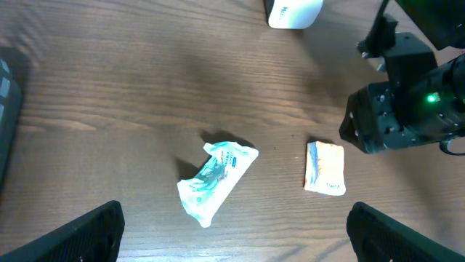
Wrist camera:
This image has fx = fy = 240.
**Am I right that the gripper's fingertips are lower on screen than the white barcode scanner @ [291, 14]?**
yes

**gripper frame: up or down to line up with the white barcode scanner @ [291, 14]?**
up

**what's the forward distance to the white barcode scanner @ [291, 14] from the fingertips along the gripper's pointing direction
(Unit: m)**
0.381 metres

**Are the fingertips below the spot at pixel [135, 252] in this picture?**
no

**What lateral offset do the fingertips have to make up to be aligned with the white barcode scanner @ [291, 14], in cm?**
right by 9.7 centimetres

